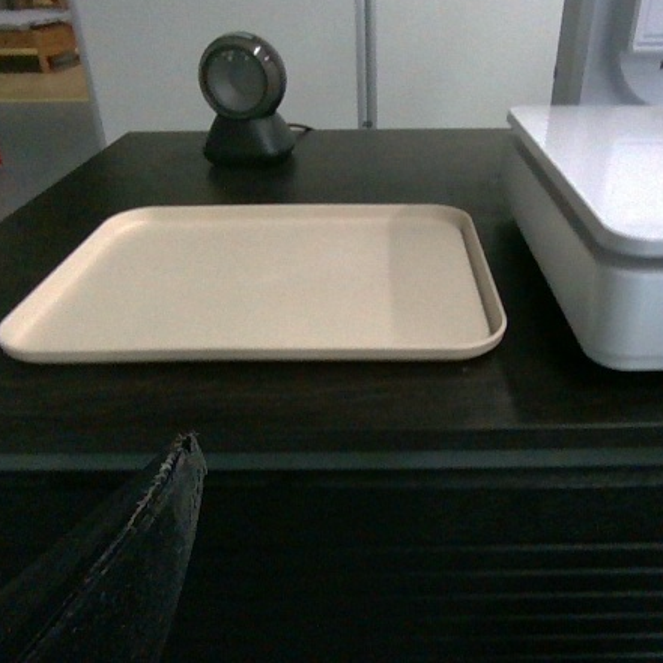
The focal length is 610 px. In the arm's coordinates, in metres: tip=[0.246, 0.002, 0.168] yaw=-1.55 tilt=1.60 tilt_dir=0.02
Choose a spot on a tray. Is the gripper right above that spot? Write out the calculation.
Tray: at (233, 280)
Going straight down, the gripper lands: below the picture
Gap right in the picture: about -0.119 m
Gap up in the picture: about 0.319 m
Picture right, in the arm's axes = (cos(yaw), sin(yaw)) = (cos(-1.55), sin(-1.55)) = (0.021, -1.000)
Picture up, in the arm's axes = (-sin(yaw), cos(yaw)) = (1.000, 0.021)
Move = gap right * picture right + gap up * picture up = -0.119 * (0.021, -1.000) + 0.319 * (1.000, 0.021) = (0.317, 0.126) m
Goal = tip + move = (0.246, 0.002) + (0.317, 0.126) = (0.563, 0.128) m
Distance to move = sqrt(0.317^2 + 0.126^2) = 0.341 m
Lined up (within 0.02 m)? 0.341 >= 0.02, so no
